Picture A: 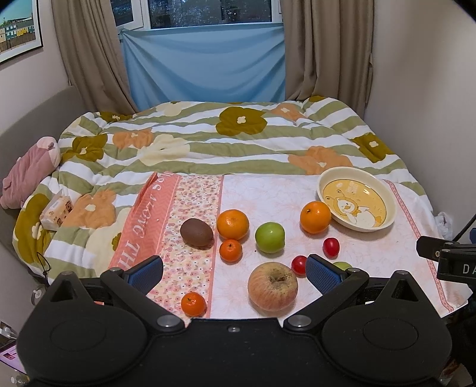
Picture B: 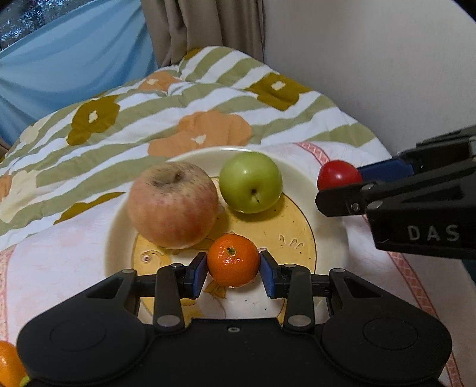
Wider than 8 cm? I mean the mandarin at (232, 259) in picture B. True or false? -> false
